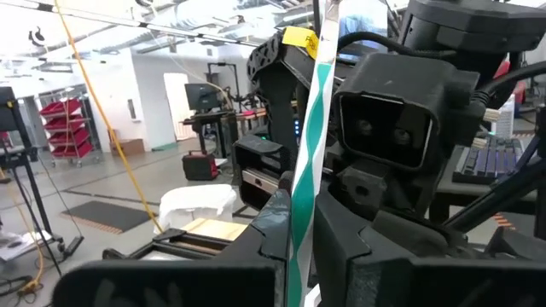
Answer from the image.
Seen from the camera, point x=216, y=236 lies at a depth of 2.3 ft.
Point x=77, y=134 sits 16.4 ft from the camera.
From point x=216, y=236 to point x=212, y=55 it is 17.0 ft.
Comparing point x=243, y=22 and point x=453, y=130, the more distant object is point x=243, y=22.
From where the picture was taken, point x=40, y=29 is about 14.5 ft away.
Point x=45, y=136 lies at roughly 16.6 ft from the camera.
